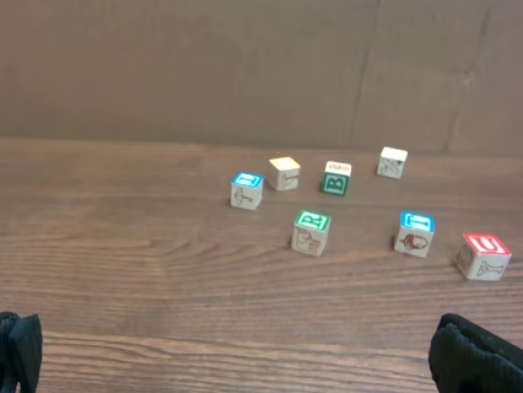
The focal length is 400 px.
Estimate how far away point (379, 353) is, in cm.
28.9
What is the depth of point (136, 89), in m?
0.611
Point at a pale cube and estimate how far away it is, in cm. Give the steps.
Pixel: (483, 256)
Edge pixels: (481, 278), (484, 234)
Size in pixels = √((484 - 481)² + (278 - 234)²) = 44 px
Actual size ≈ 4.0 cm
Distance from the camera = focal length × actual size / size in pixels = 400 × 4.0 / 44 = 36.4 cm
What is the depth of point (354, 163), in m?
0.567
